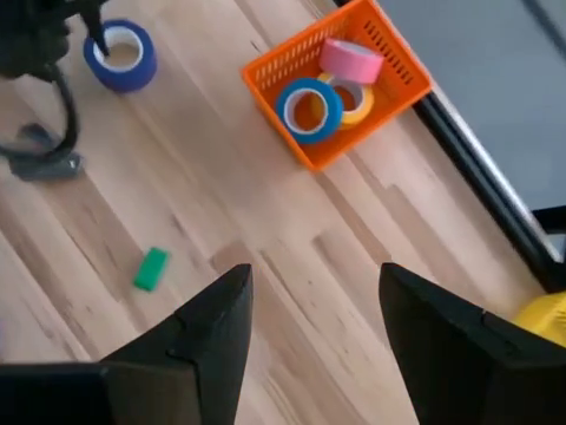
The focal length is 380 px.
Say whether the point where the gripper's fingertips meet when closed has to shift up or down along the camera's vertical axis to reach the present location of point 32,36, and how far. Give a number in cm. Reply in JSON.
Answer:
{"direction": "up", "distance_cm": 11.8}

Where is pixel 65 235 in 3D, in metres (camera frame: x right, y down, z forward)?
(-0.199, 0.021, 0.348)

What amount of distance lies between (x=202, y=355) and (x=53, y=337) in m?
0.34

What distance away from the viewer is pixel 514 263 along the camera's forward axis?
0.42 metres

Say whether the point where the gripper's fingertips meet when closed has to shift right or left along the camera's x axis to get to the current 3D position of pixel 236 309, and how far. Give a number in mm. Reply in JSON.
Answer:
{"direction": "left", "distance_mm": 21}

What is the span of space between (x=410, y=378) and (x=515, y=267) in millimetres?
404

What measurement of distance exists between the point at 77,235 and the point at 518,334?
365 mm

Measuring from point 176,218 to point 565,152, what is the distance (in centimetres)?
163.4

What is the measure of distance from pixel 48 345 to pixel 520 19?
187.3 cm

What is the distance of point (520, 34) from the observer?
4.915 feet

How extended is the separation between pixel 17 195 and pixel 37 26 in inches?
7.60

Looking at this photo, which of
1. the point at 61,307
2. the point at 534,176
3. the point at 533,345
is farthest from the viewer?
the point at 534,176

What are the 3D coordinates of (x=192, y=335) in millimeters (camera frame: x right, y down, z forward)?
(-16, 21, 66)

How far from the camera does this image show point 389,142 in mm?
414

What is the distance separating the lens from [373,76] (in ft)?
1.22

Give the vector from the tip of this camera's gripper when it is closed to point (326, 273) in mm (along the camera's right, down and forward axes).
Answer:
(32, 42, 274)

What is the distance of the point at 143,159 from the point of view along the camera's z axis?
36.8 centimetres

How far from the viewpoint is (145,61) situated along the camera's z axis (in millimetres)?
358

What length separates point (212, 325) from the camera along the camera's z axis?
0.07m

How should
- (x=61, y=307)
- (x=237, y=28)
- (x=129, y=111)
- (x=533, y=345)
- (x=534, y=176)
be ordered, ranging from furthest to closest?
(x=534, y=176) → (x=237, y=28) → (x=129, y=111) → (x=61, y=307) → (x=533, y=345)

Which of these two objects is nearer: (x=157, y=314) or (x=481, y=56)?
(x=157, y=314)

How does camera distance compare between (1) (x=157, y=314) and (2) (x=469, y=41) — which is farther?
(2) (x=469, y=41)

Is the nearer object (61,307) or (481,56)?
(61,307)

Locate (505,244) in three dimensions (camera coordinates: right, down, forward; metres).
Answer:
(0.247, 0.036, 0.420)

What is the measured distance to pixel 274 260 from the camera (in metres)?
0.38

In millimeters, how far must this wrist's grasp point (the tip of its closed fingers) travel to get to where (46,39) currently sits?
221

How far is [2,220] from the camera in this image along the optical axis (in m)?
0.34
